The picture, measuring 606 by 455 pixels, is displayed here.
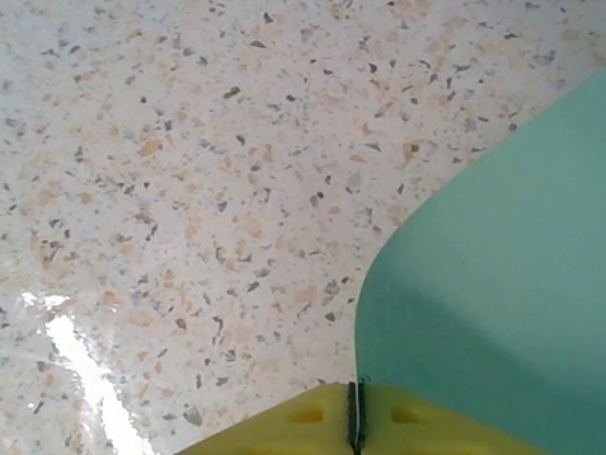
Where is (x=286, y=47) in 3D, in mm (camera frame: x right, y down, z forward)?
(-4, -46, 149)

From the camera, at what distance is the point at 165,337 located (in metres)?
0.141

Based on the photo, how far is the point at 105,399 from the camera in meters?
0.140

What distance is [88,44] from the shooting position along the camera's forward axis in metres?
0.160

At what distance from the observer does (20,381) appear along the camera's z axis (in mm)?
145

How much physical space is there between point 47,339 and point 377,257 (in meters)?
0.080

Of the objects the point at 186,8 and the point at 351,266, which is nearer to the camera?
the point at 351,266

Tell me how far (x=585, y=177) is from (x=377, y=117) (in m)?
0.050

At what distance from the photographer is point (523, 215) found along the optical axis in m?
0.128

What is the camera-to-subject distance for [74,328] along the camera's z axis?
14.5 centimetres

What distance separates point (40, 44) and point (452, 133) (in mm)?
113

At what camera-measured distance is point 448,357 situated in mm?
123

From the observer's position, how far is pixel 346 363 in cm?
13.2

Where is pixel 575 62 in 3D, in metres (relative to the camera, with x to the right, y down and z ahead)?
(0.065, -0.039, 0.135)

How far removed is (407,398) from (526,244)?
58 mm

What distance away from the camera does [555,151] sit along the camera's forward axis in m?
0.131

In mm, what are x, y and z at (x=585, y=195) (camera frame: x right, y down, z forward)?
(63, -7, 126)

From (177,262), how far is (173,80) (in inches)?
1.85

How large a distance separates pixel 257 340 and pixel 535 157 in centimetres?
7.6

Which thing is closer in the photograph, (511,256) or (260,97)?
(511,256)

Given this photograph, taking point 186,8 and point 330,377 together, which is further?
point 186,8
